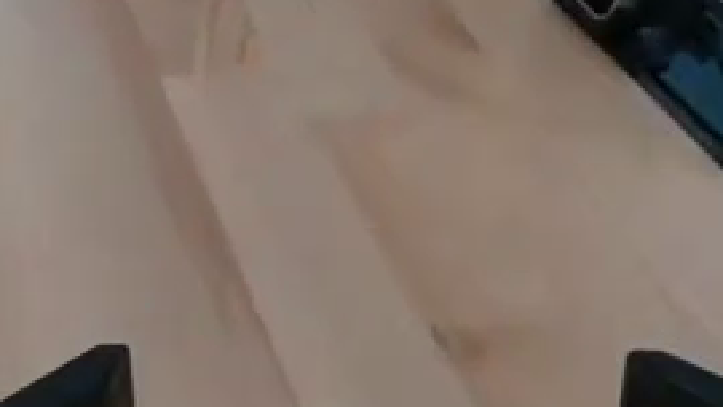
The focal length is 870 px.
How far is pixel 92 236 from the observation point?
25.6cm

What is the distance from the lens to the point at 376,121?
32.4 cm

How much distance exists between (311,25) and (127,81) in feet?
0.284

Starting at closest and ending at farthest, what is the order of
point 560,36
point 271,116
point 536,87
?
point 271,116 → point 536,87 → point 560,36

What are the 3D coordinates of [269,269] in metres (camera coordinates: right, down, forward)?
(-0.028, 0.020, 0.260)

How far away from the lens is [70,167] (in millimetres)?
277

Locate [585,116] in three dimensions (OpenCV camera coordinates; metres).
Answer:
(0.088, -0.034, 0.352)

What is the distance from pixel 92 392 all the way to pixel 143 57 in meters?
0.257

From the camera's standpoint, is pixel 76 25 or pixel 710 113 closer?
pixel 76 25

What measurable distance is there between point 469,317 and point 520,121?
0.106 meters

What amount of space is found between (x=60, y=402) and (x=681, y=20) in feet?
1.103

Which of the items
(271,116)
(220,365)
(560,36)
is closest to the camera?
(220,365)

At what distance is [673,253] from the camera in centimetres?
30.1

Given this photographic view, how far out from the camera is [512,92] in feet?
1.166

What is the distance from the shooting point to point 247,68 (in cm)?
33.5

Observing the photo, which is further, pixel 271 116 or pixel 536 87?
pixel 536 87

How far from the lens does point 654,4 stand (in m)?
0.369

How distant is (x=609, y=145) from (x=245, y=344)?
17.5 cm

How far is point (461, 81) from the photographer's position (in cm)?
35.4

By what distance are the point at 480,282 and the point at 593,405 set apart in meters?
0.051

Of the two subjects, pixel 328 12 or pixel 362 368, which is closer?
pixel 362 368

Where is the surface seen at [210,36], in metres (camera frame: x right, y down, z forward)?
(-0.061, -0.066, 0.345)

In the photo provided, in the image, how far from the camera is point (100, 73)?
1.033 feet
